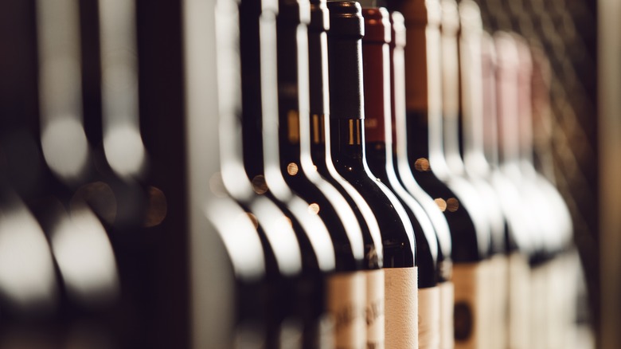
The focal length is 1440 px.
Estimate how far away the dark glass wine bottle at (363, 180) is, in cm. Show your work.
Edge pixels: (328, 2), (408, 348)
Actual size ≈ 19.1 cm
Size in pixels = √((408 - 328)² + (348 - 2)²) = 355 px
Depth = focal length × actual size / size in pixels = 1440 × 19.1 / 355 = 77.5 cm
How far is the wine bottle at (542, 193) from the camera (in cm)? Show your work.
Edge pixels: (535, 46), (558, 348)
Actual size ≈ 29.5 cm
Size in pixels = √((558 - 535)² + (348 - 46)²) = 303 px
Depth = focal length × actual size / size in pixels = 1440 × 29.5 / 303 = 140.2 cm
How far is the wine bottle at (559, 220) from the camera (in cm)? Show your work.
Edge pixels: (542, 47), (565, 348)
Actual size ≈ 31.8 cm
Size in pixels = √((565 - 542)² + (348 - 47)²) = 302 px
Depth = focal length × actual size / size in pixels = 1440 × 31.8 / 302 = 151.6 cm
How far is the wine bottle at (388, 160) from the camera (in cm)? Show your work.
Edge pixels: (381, 8), (418, 348)
Actual size ≈ 19.0 cm
Size in pixels = √((418 - 381)² + (348 - 8)²) = 342 px
Depth = focal length × actual size / size in pixels = 1440 × 19.0 / 342 = 80.0 cm
